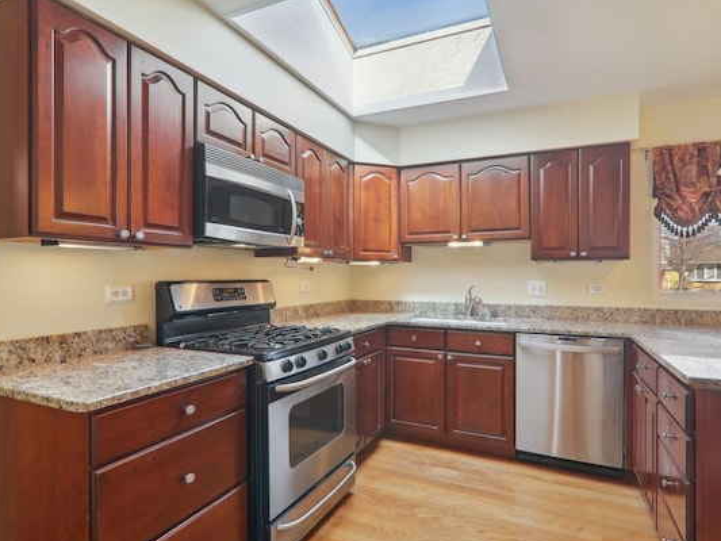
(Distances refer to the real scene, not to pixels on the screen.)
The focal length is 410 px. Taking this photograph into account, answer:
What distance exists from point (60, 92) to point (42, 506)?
1341 mm

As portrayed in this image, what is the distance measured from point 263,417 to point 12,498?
83 centimetres

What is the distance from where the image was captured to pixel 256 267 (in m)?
2.77

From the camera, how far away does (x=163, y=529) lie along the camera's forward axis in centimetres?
140

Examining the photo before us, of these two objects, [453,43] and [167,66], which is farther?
[453,43]

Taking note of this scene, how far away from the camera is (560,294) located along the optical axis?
316 cm

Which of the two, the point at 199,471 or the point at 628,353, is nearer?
the point at 199,471

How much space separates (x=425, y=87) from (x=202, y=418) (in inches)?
101

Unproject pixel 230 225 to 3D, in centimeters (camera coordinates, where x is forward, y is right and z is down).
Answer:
(206, -64, -22)

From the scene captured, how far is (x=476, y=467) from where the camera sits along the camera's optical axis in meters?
2.72

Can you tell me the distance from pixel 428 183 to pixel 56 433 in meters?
2.84

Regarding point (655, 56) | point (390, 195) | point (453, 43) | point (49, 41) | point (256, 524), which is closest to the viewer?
point (49, 41)

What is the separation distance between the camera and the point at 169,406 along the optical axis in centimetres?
143

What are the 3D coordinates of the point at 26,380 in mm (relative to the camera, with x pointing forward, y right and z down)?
(1386, -1096, 363)

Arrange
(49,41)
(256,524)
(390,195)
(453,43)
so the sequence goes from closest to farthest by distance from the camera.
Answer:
(49,41)
(256,524)
(453,43)
(390,195)

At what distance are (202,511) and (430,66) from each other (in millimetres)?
2937

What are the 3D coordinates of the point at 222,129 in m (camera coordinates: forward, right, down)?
(2.09, -0.69, -0.71)

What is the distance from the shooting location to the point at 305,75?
2627 millimetres

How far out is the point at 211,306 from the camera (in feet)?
7.51

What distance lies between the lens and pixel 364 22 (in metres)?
2.92

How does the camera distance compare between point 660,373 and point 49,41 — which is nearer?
point 49,41

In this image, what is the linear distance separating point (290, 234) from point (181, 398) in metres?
1.18

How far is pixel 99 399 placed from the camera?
1197mm
